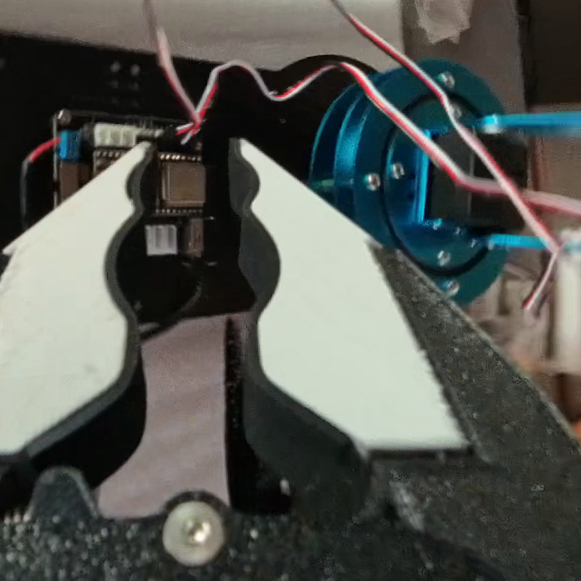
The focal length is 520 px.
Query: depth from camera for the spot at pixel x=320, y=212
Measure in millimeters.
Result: That's 106 mm.
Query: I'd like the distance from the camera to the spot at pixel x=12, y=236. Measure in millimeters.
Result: About 203 mm.
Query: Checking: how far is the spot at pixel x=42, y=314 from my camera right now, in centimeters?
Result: Its depth is about 7.8 cm.
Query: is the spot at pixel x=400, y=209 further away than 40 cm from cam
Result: no
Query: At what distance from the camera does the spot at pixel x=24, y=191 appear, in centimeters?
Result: The camera is 18.3 cm from the spot at pixel x=24, y=191.
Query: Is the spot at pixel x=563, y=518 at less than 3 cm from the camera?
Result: no
